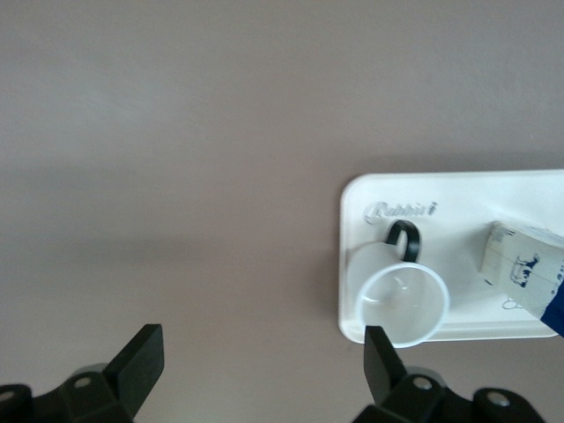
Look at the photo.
If the cup near [401, 300] is pushed straight away from the milk near [529, 269], which way does the cup near [401, 300] slide in the image, left or right? Return JSON.
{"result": "left"}
Which direction would be a mistaken instruction for sliding from the milk near [529, 269] over to the cup near [401, 300] in this image, right or left? Return JSON.
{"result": "right"}
